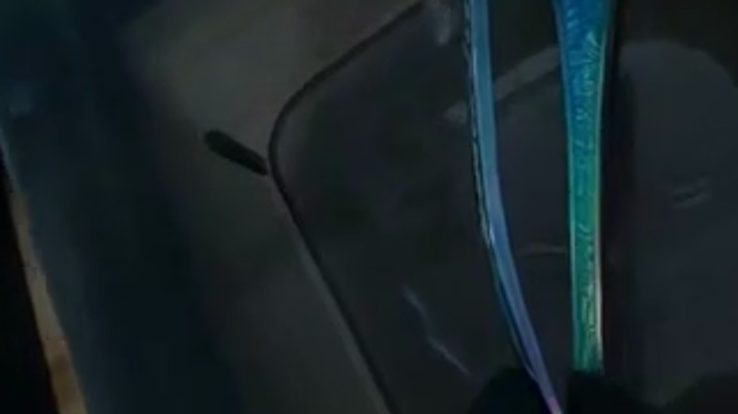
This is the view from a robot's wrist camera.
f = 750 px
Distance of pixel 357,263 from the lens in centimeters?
Pixel 357,263 sits about 19.1 centimetres away.

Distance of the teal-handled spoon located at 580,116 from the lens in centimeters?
The teal-handled spoon located at 580,116 sits about 16.3 centimetres away.

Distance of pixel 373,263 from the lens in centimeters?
Pixel 373,263 sits about 18.8 centimetres away.

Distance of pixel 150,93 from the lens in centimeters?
Pixel 150,93 sits about 24.0 centimetres away.

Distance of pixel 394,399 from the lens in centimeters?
Pixel 394,399 sits about 17.4 centimetres away.

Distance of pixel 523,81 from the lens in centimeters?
Pixel 523,81 sits about 18.2 centimetres away.

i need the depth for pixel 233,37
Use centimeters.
Pixel 233,37 sits about 23.3 centimetres away.

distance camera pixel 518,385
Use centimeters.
9.4 centimetres from the camera.

